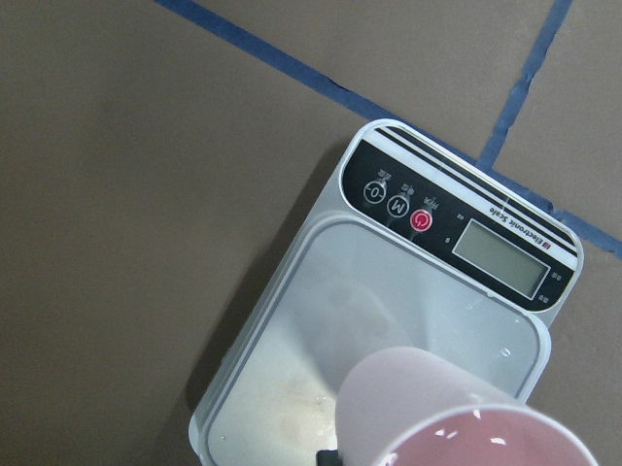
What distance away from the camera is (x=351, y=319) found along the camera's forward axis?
0.751 ft

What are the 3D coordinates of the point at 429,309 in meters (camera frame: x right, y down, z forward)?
(0.061, 0.038, 0.233)

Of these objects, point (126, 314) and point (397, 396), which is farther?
point (126, 314)

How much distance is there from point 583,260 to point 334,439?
0.592 ft

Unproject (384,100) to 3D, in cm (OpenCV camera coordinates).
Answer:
(4.1, -7.5, 25.2)

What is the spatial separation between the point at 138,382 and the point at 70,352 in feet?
0.129

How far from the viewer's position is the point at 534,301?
0.819 feet

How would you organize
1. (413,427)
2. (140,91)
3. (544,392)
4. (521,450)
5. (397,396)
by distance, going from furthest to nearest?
(544,392) → (140,91) → (521,450) → (397,396) → (413,427)

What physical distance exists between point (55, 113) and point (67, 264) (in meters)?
0.080

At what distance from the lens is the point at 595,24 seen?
0.856ft

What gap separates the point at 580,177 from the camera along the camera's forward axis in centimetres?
26.7

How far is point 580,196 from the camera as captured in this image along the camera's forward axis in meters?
0.268

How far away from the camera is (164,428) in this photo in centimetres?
25.2

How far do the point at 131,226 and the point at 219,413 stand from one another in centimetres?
10.7

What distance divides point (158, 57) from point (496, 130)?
0.626ft

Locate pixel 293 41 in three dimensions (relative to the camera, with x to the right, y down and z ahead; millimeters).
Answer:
(-9, -105, 245)

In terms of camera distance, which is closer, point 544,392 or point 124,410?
point 124,410

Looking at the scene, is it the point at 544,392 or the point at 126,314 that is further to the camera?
the point at 544,392

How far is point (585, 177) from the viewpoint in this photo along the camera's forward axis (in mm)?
267

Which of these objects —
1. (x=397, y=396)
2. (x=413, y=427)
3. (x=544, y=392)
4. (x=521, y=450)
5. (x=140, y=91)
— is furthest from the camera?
(x=544, y=392)

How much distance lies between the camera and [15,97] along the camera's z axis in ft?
0.760

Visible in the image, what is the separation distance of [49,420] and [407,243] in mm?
217

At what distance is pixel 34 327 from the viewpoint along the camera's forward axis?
24.1 centimetres
